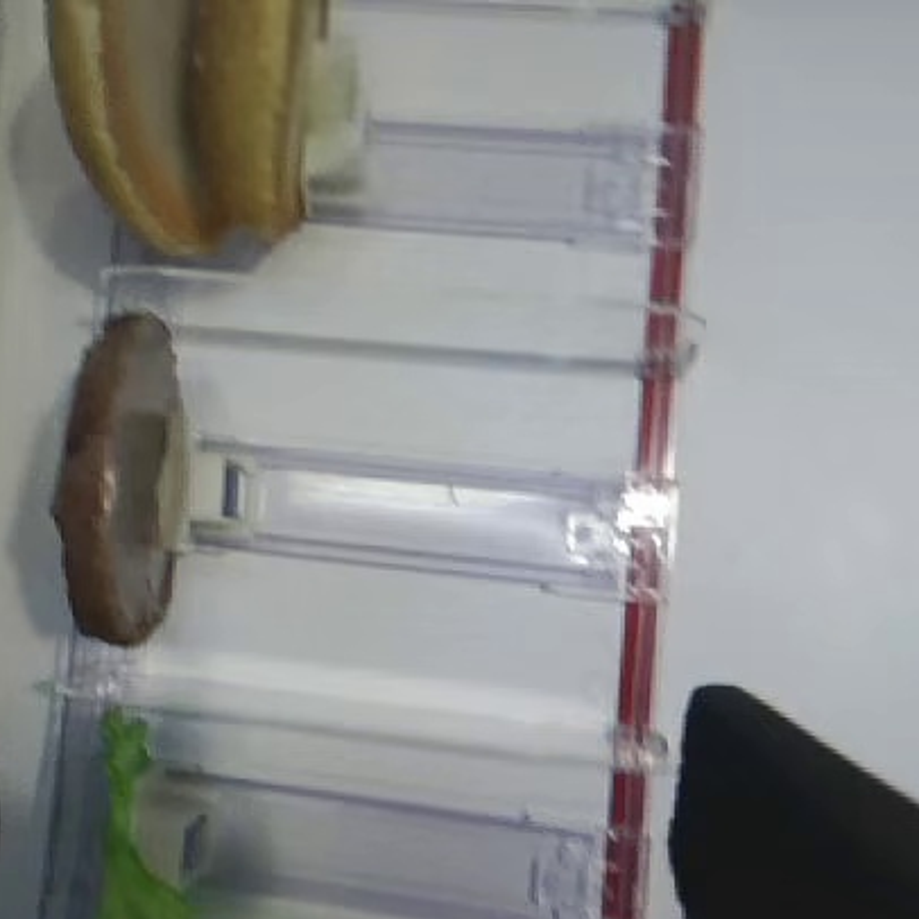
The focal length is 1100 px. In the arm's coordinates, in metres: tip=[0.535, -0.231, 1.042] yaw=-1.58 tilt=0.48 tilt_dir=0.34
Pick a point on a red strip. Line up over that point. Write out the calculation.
Red strip: at (628, 859)
Spot straight below the gripper: (470, 640)
Error right in the image ≈ 0.049 m
Error up in the image ≈ -0.067 m
Image right, in the arm's axes = (cos(yaw), sin(yaw)) = (cos(-1.58), sin(-1.58)) = (-0.009, -1.000)
Image up, in the arm's axes = (-sin(yaw), cos(yaw)) = (1.000, -0.009)
Move = error right * image right + error up * image up = 0.049 * (-0.009, -1.000) + (-0.067) * (1.000, -0.009) = (-0.067, -0.048) m
Goal = tip + move = (0.535, -0.231) + (-0.067, -0.048) = (0.468, -0.279) m
Length of the move = sqrt((-0.067)^2 + (-0.048)^2) = 0.082 m
Lined up before moving (within 0.02 m)? 0.082 >= 0.02, so no
